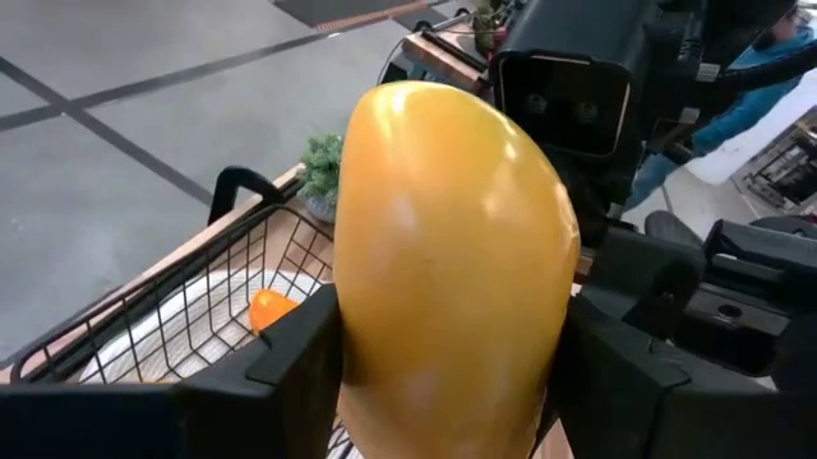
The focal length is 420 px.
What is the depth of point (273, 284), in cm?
53.8
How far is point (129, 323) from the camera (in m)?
0.419
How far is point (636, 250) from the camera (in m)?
0.152
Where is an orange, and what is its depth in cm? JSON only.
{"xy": [271, 305], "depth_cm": 45.7}
